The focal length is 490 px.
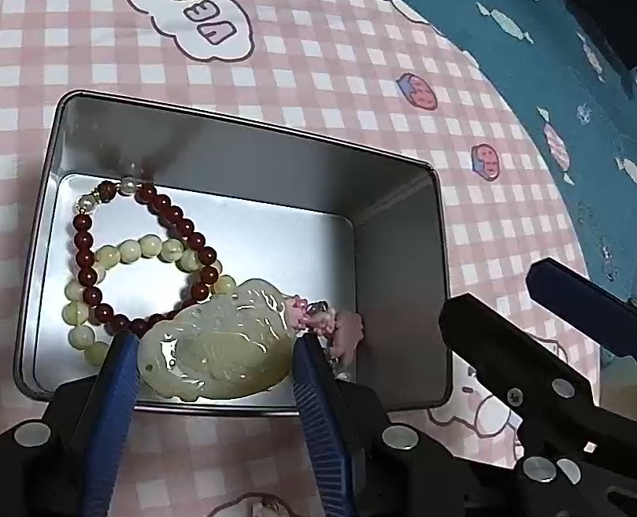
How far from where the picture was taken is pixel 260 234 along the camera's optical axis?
219 mm

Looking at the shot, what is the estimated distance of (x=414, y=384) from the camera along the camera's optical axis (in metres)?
0.184

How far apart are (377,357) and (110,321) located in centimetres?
11.4

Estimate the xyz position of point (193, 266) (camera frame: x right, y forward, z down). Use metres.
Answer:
(-0.051, 0.192, 0.003)

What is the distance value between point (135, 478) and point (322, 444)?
0.116 meters

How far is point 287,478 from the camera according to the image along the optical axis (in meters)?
0.198

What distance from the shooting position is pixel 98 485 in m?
0.071

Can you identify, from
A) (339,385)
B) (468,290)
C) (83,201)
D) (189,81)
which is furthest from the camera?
(468,290)

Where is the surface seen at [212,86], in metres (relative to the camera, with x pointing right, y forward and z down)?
(-0.051, 0.228, -0.087)

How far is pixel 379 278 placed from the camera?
217mm

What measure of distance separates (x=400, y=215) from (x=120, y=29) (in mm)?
166

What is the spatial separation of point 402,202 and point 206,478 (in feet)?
0.466

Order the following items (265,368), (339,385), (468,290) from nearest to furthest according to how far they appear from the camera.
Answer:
(339,385) < (265,368) < (468,290)

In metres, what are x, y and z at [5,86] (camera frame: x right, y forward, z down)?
(-0.140, 0.176, -0.078)

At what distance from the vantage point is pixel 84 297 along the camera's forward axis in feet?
0.548

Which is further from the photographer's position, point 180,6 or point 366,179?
point 180,6

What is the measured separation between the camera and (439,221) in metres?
0.183

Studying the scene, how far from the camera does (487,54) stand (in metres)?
0.856

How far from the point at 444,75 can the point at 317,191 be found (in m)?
0.171

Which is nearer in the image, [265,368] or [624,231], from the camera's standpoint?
[265,368]

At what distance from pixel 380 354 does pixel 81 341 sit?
4.90 inches

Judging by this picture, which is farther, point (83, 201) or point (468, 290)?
point (468, 290)

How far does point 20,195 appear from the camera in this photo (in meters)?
0.172
